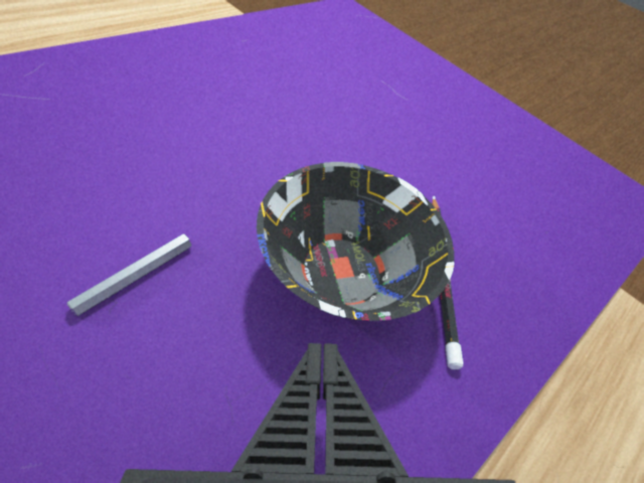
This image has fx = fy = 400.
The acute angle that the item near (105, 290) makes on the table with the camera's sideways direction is 48 degrees.
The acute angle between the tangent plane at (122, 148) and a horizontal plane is 0 degrees.
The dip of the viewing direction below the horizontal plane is 51 degrees.
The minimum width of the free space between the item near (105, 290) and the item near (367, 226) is 0.045 meters.
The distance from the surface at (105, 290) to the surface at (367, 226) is 0.137 meters.
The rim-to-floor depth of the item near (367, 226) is 0.035 meters.
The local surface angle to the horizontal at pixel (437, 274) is 60 degrees.
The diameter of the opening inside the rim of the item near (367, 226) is 0.090 meters.
